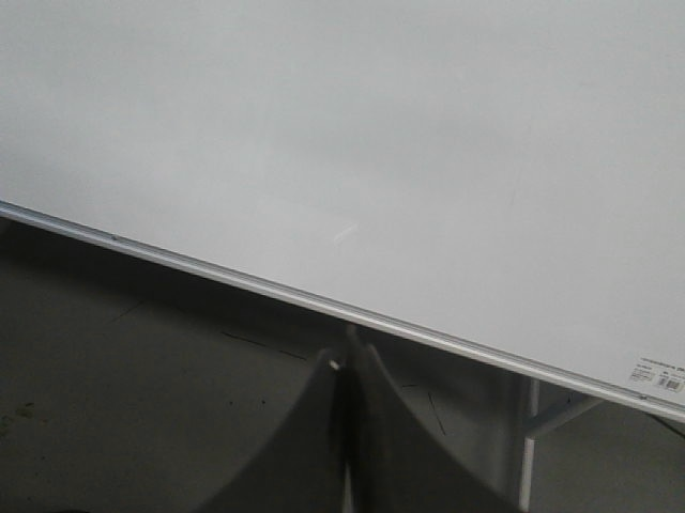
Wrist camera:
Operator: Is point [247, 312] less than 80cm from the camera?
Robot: No.
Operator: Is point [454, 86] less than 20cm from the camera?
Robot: No.
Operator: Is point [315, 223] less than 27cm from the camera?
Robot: No.
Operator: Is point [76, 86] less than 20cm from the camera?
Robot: No.
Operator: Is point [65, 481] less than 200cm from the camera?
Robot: Yes.
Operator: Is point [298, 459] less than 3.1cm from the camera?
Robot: No.
